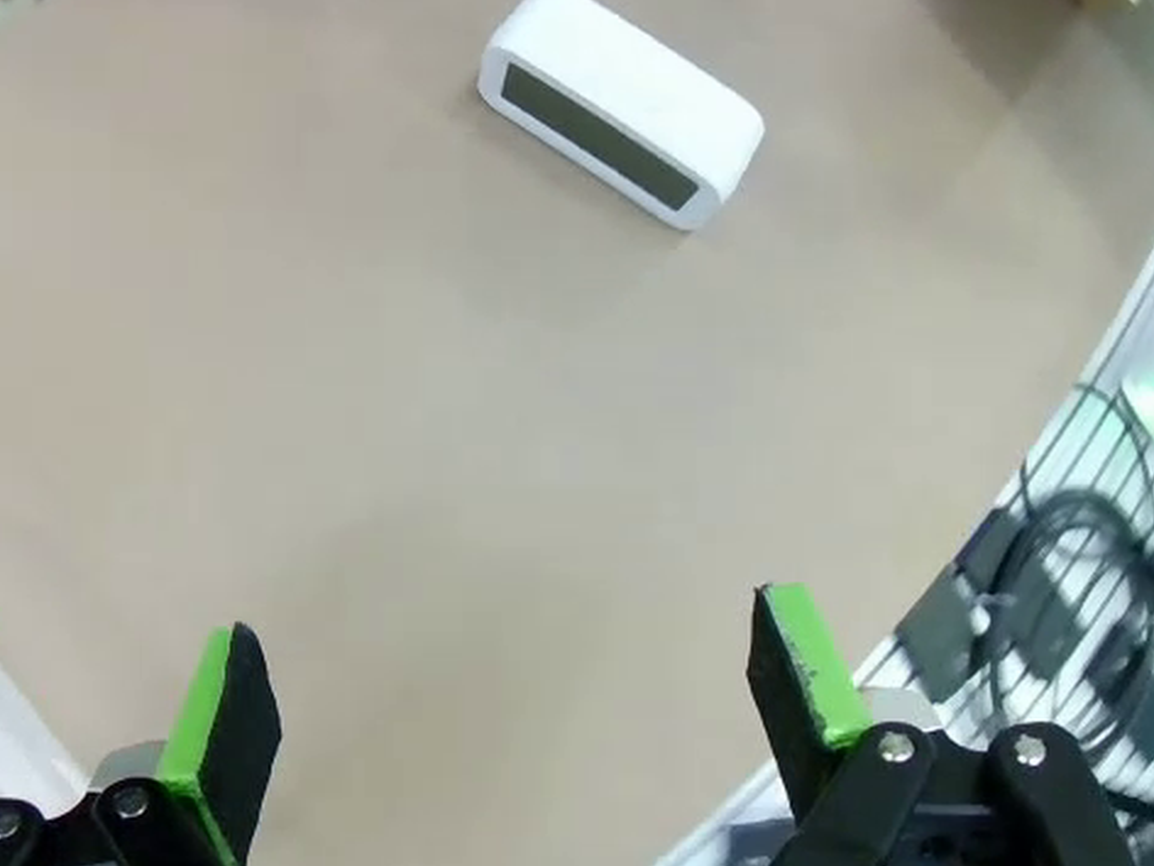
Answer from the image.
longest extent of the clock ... 13.2cm
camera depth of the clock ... 38.8cm
